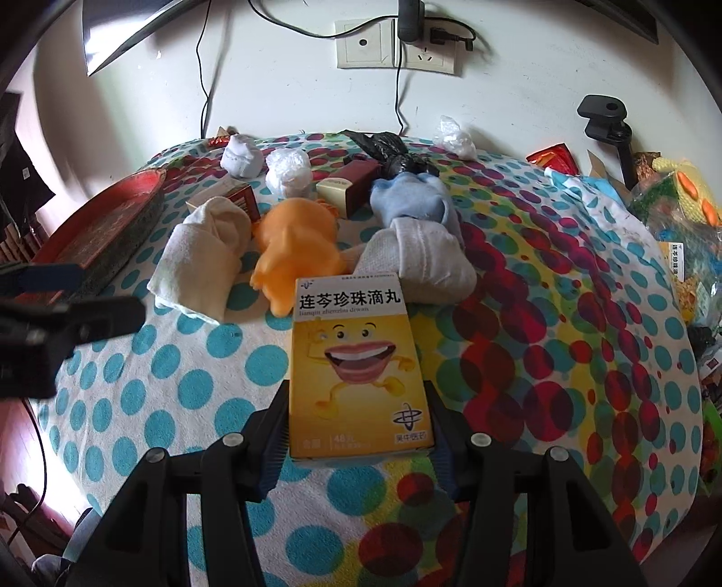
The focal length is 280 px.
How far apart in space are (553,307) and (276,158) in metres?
0.274

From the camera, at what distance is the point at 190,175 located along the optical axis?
0.329 m

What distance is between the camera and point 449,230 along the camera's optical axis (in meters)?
0.146

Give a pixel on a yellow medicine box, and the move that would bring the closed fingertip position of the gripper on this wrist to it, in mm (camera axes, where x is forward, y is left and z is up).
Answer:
[357,361], offset (-24, 0, 18)

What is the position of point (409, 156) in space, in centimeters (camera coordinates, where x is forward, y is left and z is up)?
(22.8, -5.1, 14.7)

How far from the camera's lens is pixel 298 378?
10.0 cm

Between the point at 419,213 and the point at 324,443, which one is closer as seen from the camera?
the point at 324,443

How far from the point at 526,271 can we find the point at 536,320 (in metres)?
0.046

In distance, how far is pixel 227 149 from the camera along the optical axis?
26.6cm

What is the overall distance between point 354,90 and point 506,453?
460 mm

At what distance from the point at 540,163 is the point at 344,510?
0.492m

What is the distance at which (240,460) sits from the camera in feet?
0.210

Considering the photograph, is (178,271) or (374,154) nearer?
(178,271)

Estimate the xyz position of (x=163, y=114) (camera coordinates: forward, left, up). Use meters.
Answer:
(0.370, 0.414, 0.425)

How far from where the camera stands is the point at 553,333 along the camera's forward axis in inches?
5.64

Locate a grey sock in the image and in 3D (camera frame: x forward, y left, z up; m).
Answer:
[428, 257], at (0.132, -0.036, 0.027)

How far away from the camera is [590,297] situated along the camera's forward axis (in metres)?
0.155

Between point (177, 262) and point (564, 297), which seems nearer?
point (177, 262)

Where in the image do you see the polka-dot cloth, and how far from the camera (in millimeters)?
(180, 389), 133 millimeters

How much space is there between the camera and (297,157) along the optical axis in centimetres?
21.2
